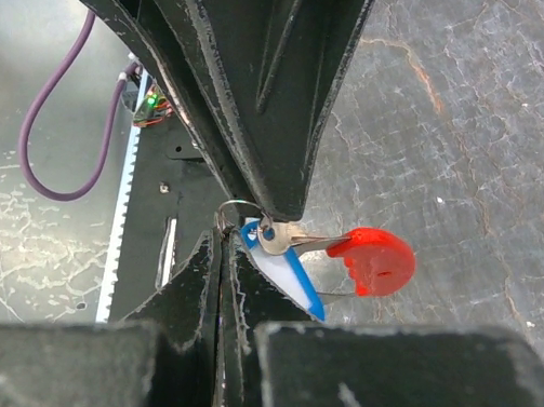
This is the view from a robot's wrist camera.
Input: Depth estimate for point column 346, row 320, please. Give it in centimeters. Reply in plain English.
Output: In camera coordinates, point column 346, row 320 has a depth of 36.9 centimeters.
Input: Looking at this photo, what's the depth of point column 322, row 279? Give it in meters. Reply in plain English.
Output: In this image, the depth of point column 322, row 279 is roughly 0.384 meters.
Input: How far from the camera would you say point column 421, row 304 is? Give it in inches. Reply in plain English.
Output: Point column 421, row 304 lies at roughly 14.2 inches from the camera.
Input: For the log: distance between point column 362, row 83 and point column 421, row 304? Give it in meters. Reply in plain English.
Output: Point column 362, row 83 and point column 421, row 304 sit about 0.202 meters from each other.
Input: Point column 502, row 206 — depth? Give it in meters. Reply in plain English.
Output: Looking through the camera, point column 502, row 206 is about 0.374 meters away.
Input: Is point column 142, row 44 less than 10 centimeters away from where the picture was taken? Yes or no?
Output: no
